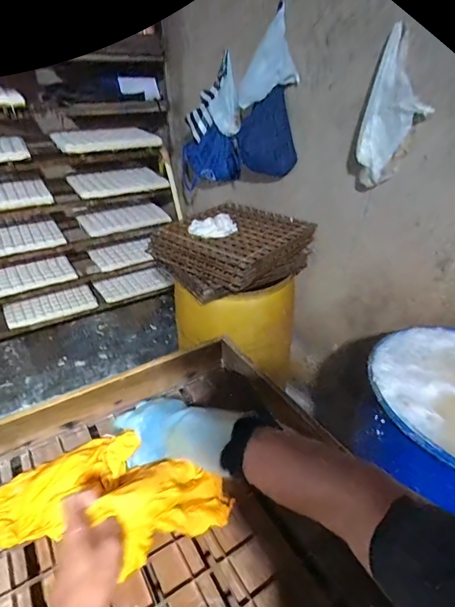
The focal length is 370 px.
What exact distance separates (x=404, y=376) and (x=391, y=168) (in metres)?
0.688

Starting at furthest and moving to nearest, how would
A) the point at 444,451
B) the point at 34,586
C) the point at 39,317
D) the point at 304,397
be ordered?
the point at 39,317 > the point at 304,397 > the point at 444,451 > the point at 34,586

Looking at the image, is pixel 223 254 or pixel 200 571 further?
pixel 223 254

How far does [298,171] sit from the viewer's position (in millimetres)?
1559

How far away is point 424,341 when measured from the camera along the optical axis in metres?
1.090

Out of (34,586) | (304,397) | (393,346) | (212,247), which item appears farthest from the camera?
(304,397)

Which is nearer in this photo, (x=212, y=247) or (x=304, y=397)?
(x=212, y=247)

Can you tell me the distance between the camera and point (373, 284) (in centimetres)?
143.7

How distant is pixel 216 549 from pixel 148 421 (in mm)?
211

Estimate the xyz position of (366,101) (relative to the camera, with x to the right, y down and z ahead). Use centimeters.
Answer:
(42.7, -62.0, 114.5)

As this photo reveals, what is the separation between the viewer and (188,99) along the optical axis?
1.909 meters

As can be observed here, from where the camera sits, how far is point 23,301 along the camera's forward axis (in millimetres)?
2228

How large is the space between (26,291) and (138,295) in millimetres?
657

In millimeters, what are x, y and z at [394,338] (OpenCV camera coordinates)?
(505, 105, 1127)

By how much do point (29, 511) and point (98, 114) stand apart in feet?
6.609

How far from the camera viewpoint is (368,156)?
1.198 m

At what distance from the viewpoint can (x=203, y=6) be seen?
62.82 inches

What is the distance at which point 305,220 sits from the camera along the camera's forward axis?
1.621 m

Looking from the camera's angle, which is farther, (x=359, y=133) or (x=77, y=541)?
(x=359, y=133)

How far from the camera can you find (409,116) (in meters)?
1.005

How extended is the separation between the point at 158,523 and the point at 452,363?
35.47 inches

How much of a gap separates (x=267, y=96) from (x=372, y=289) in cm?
83.6

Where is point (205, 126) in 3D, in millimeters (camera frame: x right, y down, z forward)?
(-104, -835, 1763)
